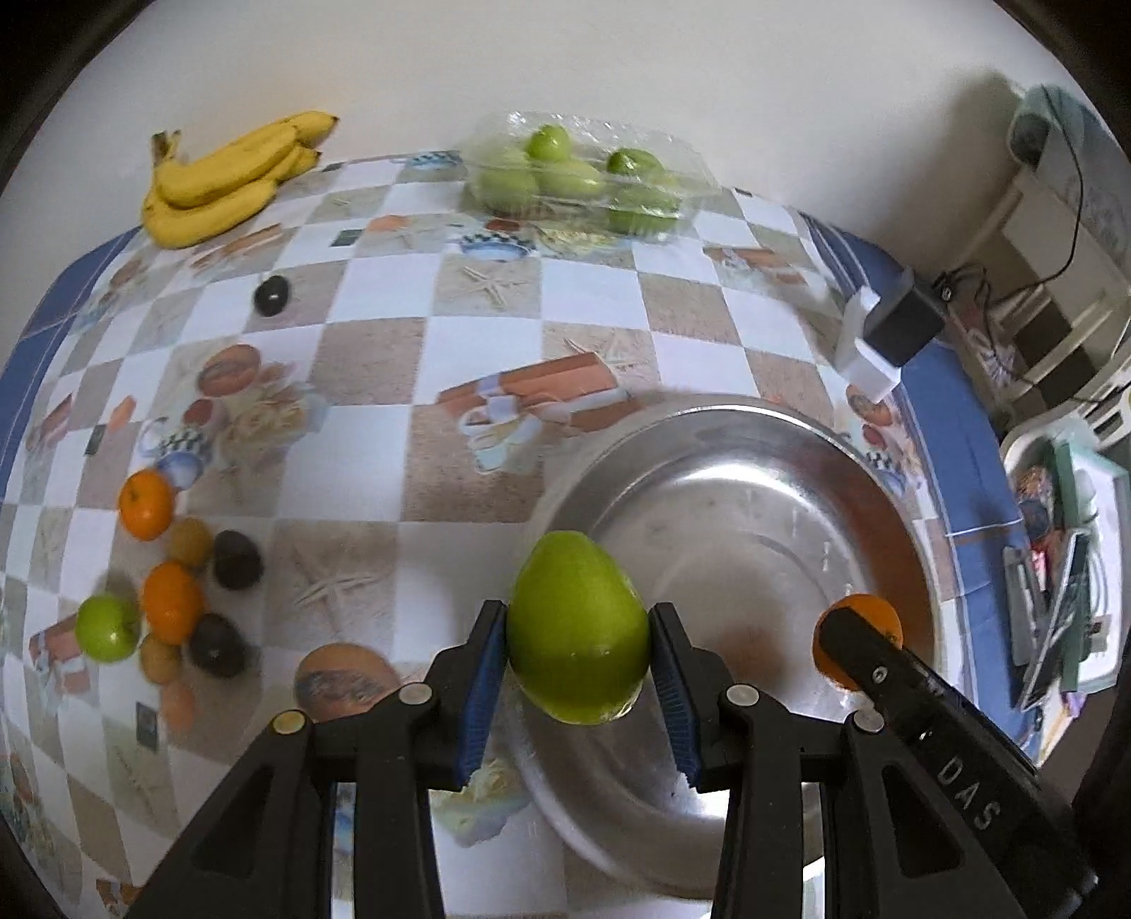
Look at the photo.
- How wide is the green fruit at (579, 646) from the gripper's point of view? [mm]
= 37
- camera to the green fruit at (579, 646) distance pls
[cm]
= 10.2
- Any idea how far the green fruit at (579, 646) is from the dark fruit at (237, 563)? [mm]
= 153
